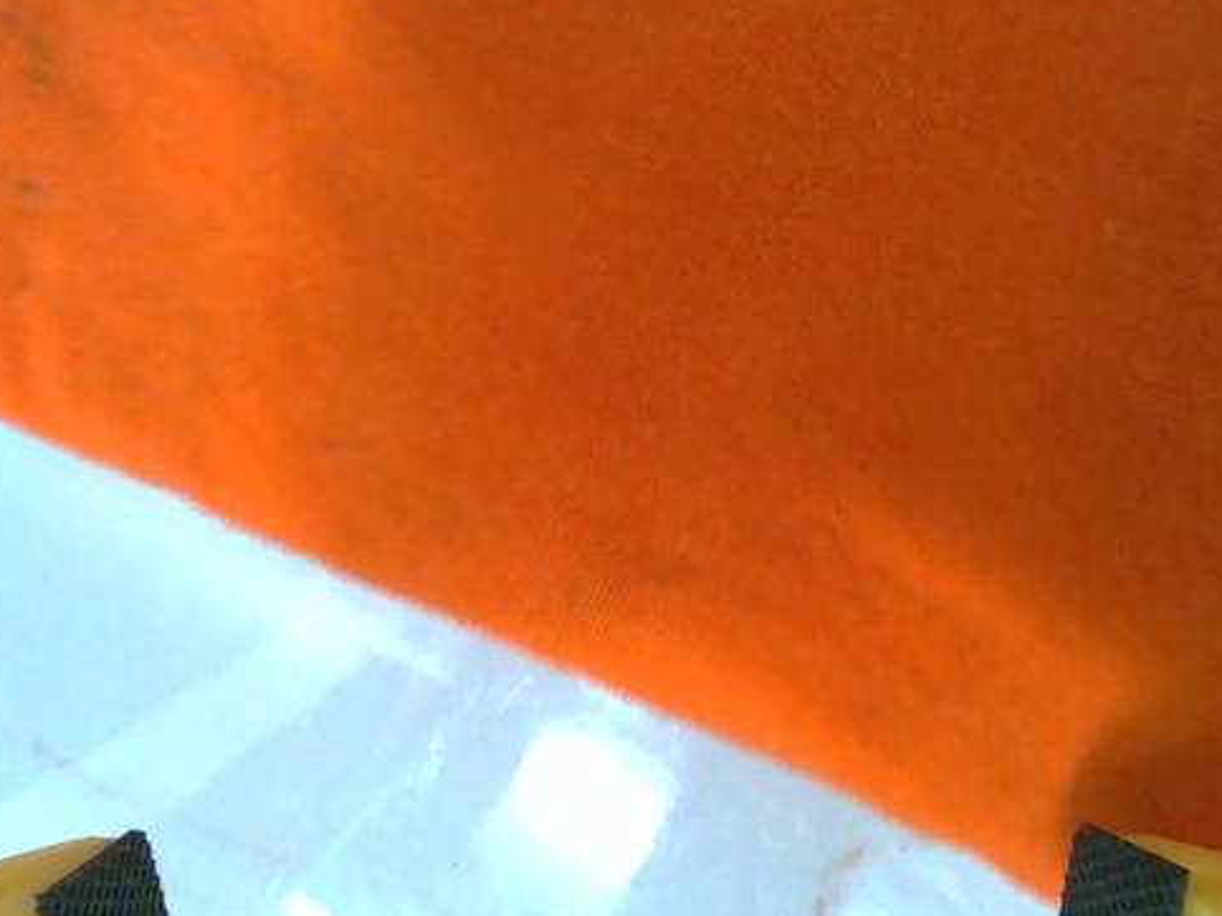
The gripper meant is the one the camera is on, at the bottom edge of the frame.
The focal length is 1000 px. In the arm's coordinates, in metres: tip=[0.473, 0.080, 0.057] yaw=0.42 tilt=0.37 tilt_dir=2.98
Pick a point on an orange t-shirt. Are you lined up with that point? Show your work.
Orange t-shirt: at (669, 292)
Where the gripper would land: (681, 745)
Offset right in the image ≈ -0.001 m
Offset up in the image ≈ 0.053 m
Image right, in the arm's axes = (cos(yaw), sin(yaw)) = (cos(0.42), sin(0.42)) = (0.913, 0.408)
Image up, in the arm's axes = (-sin(yaw), cos(yaw)) = (-0.408, 0.913)
Move = offset right × image right + offset up × image up = -0.001 × (0.913, 0.408) + 0.053 × (-0.408, 0.913) = (-0.023, 0.048) m
Target = tip + move = (0.473, 0.080) + (-0.023, 0.048) = (0.450, 0.128) m
Distance to move = √((-0.023)² + 0.048²) = 0.053 m
Lined up (within 0.02 m)? 0.053 ≥ 0.02, so no
